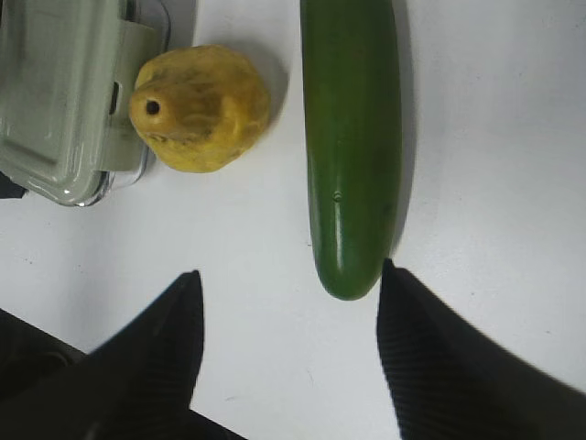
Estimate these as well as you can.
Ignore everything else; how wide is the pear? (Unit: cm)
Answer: It measures about 7 cm.
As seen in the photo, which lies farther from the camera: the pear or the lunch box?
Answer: Looks like the lunch box.
